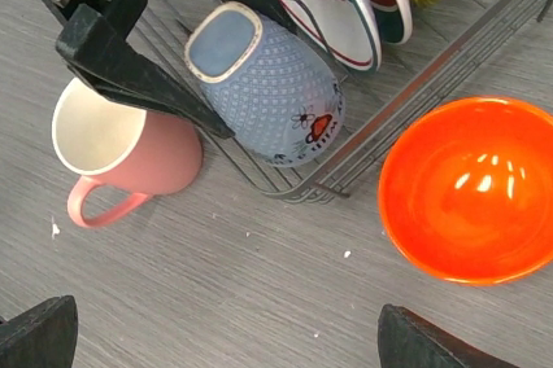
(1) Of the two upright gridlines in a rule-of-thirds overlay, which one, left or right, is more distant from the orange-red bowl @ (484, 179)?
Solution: Left.
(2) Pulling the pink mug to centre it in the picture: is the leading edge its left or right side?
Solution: Right.
